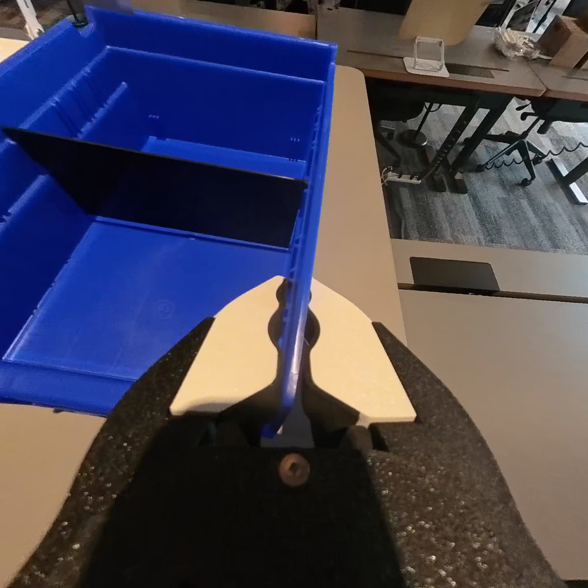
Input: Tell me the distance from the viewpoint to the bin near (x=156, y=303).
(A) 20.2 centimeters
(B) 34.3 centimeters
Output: A
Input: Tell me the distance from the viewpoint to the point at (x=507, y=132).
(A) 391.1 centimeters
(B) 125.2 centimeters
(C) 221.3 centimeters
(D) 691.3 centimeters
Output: C
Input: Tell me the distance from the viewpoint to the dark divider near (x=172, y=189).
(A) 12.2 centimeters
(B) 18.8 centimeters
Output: B
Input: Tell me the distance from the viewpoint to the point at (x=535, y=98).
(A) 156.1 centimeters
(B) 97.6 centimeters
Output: A
